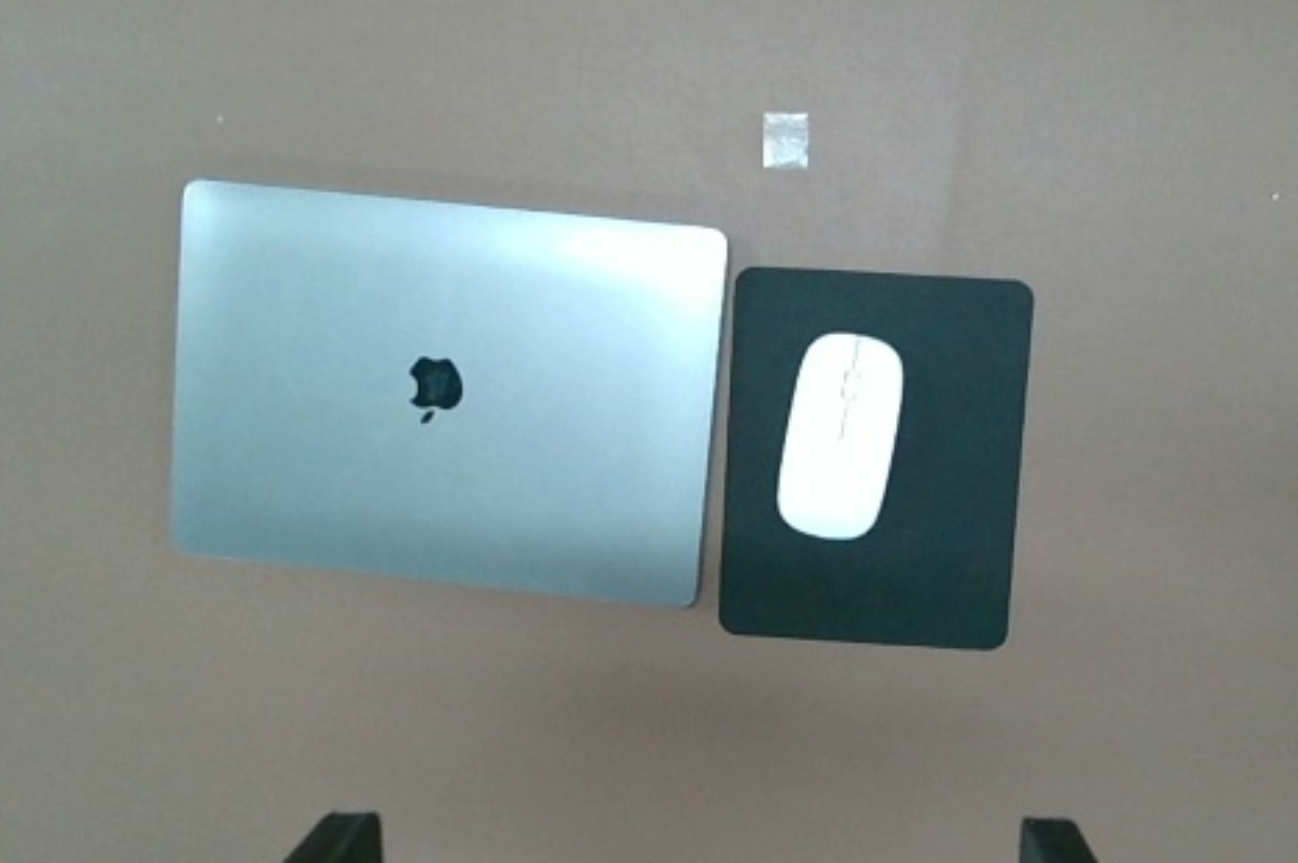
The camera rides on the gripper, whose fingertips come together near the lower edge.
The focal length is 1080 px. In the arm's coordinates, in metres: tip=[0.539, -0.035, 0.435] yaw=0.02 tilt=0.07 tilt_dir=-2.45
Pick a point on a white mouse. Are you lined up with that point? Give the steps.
White mouse: at (839, 438)
Where the gripper would land: (797, 442)
Offset right in the image ≈ 0.024 m
Offset up in the image ≈ 0.002 m
Image right, in the arm's axes = (cos(yaw), sin(yaw)) = (cos(0.02), sin(0.02)) = (1.000, 0.020)
Image up, in the arm's axes = (-sin(yaw), cos(yaw)) = (-0.020, 1.000)
Move = offset right · image right + offset up · image up = 0.024 · (1.000, 0.020) + 0.002 · (-0.020, 1.000) = (0.024, 0.002) m
New position = tip + move = (0.539, -0.035) + (0.024, 0.002) = (0.563, -0.033) m
Distance to move = √(0.024² + 0.002²) = 0.024 m
Lined up (within 0.02 m)? 0.024 ≥ 0.02, so no
